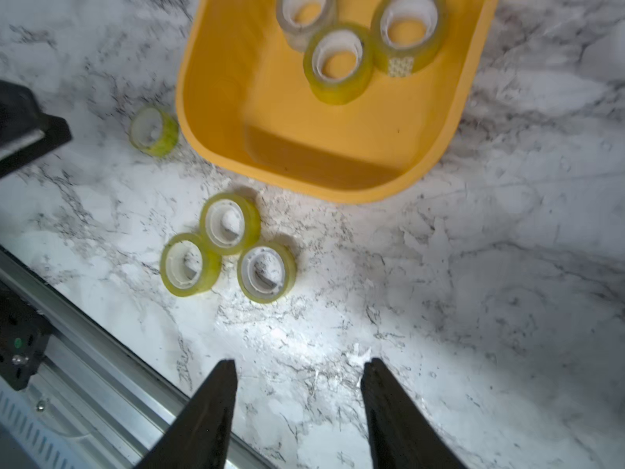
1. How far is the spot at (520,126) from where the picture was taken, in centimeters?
17.8 centimeters
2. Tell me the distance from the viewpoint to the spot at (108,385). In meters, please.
0.242 meters
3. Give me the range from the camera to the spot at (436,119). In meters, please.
0.176 meters
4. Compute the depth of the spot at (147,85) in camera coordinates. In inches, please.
10.2 inches
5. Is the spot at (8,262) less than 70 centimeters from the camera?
yes
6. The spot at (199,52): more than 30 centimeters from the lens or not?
no
